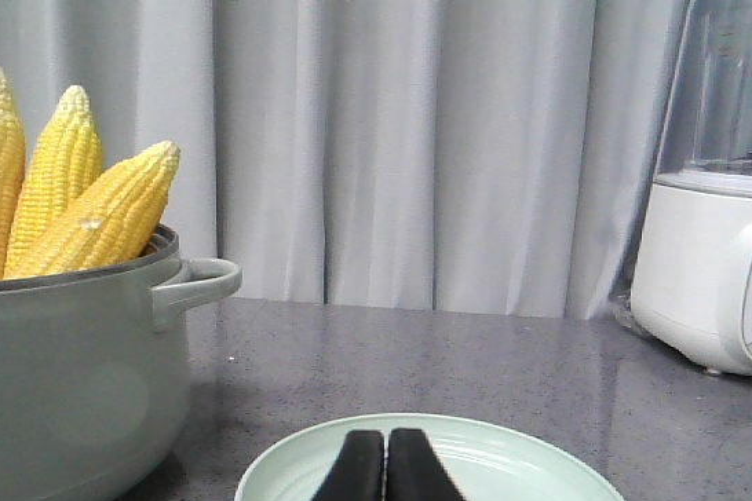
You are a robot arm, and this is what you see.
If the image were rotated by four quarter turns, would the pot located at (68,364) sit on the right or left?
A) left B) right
A) left
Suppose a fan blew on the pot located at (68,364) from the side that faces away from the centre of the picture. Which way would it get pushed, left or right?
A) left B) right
B) right
